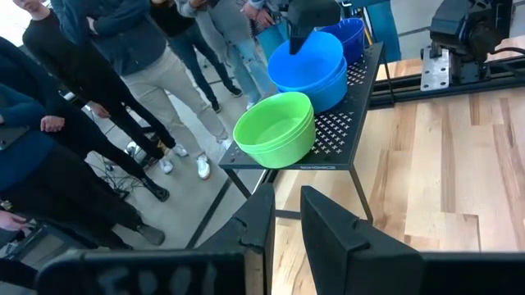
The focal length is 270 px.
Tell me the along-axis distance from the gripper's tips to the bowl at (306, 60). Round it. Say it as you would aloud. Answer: Thirty-nine centimetres
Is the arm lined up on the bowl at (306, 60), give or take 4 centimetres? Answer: Nope
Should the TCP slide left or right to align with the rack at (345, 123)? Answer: Right
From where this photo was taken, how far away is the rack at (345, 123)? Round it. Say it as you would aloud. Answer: Thirty-nine centimetres
